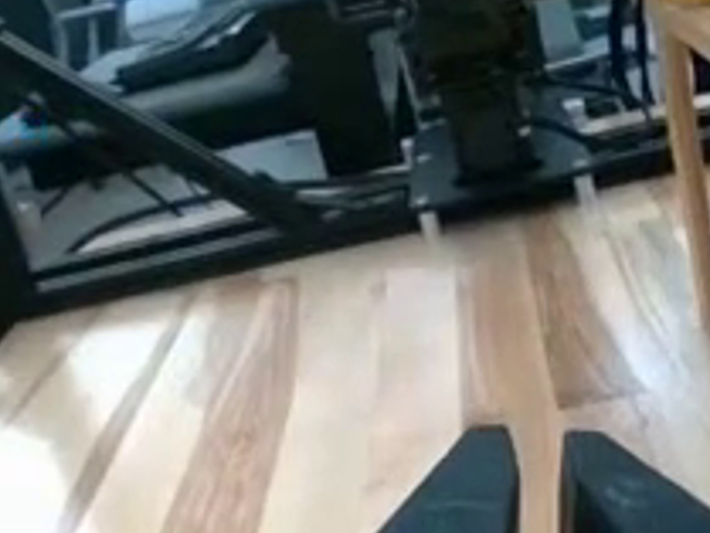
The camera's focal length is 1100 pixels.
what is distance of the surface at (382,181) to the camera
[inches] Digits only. 35.2
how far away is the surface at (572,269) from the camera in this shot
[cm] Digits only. 63.5
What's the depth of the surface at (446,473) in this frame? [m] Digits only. 0.092
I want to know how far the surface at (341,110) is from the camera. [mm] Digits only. 1132
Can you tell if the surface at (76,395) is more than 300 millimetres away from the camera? yes
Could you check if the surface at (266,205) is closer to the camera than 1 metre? yes
